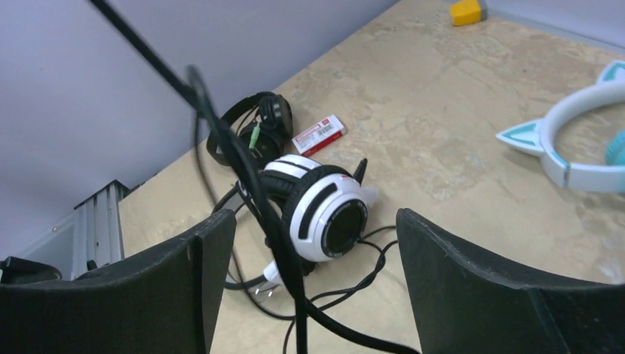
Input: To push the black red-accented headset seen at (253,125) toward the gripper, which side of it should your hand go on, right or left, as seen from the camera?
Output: left
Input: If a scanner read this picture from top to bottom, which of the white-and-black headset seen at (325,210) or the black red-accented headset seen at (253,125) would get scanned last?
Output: the white-and-black headset
